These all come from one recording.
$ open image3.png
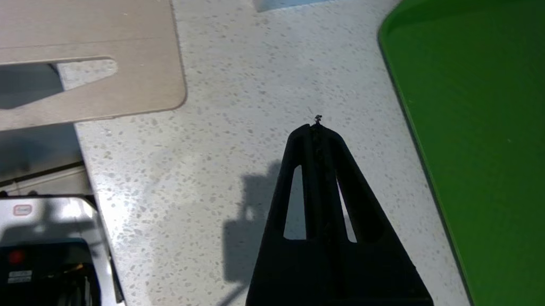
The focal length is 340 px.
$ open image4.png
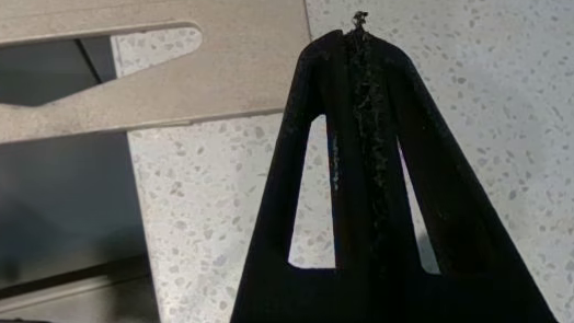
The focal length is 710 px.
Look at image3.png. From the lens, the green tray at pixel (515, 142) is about 358 millimeters away.
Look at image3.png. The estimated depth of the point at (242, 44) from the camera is 302 millimeters.
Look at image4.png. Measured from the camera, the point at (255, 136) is 306 millimeters away.
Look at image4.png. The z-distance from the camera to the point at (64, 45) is 317 millimeters.
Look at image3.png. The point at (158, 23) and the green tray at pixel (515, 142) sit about 371 millimeters from each other.
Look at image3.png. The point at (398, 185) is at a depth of 324 millimeters.
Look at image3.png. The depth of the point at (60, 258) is 733 millimeters.
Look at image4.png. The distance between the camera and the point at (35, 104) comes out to 326 millimeters.
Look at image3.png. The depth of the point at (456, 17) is 371 millimeters.
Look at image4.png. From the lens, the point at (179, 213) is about 296 millimeters away.
